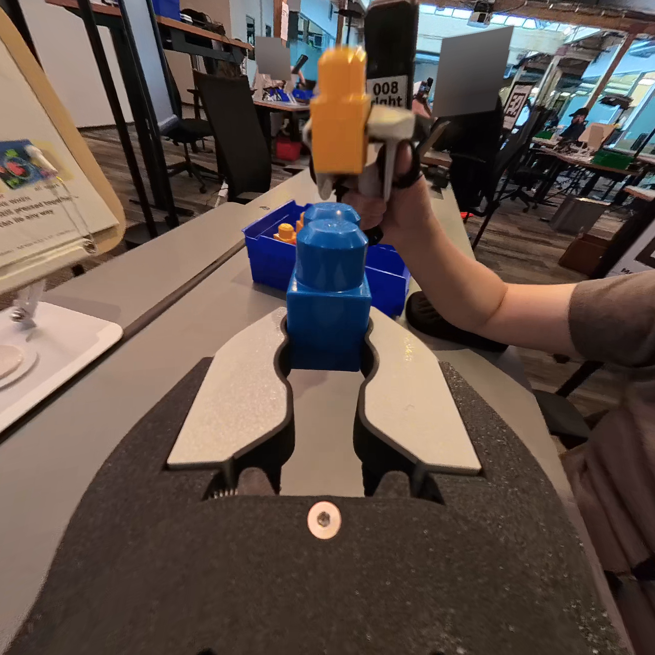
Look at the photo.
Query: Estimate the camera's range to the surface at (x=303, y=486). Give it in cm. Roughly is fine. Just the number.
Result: 27
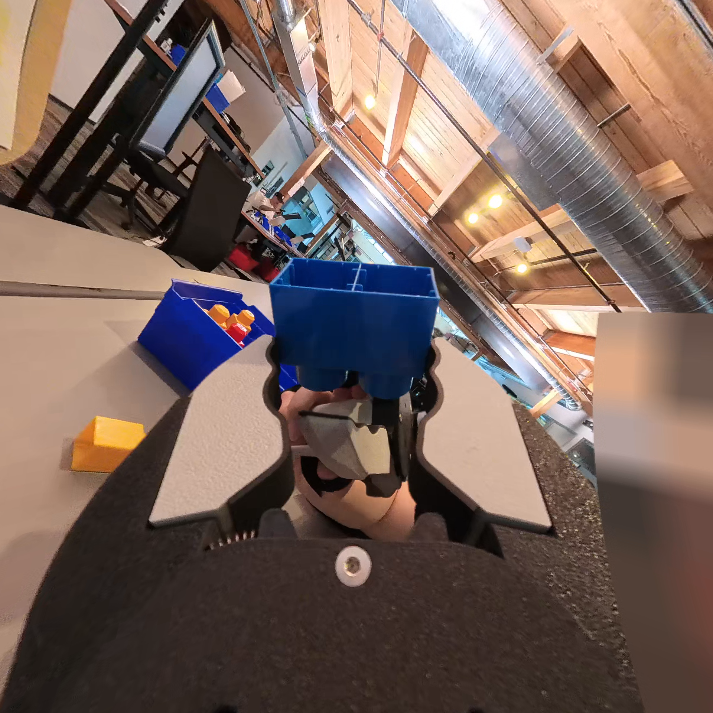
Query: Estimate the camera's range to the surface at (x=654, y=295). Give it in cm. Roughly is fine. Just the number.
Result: 231
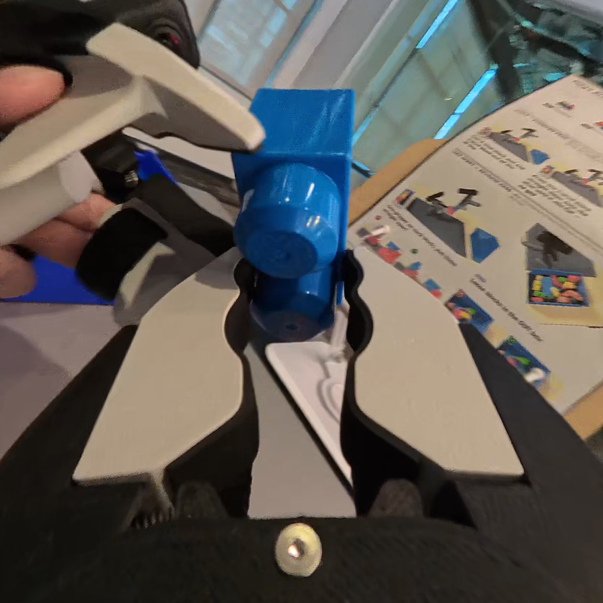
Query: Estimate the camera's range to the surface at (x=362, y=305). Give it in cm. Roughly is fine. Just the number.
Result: 10
